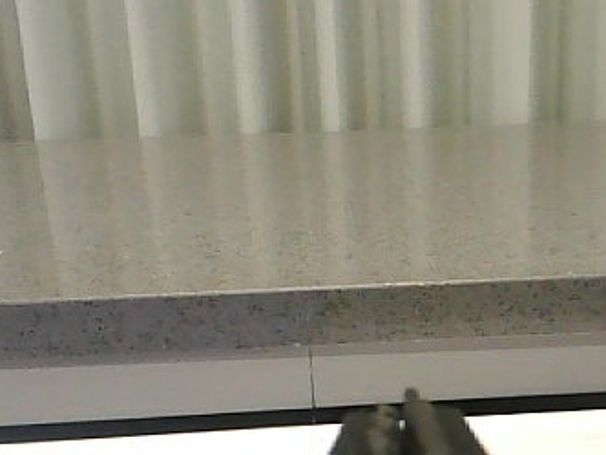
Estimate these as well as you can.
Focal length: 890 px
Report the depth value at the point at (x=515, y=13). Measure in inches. ~40.6in
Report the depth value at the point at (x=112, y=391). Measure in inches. ~23.8in
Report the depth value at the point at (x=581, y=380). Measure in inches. ~22.8in
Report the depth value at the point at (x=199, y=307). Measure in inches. ~22.6in
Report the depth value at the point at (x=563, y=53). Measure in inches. ~41.8in
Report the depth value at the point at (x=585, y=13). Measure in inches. ~40.7in
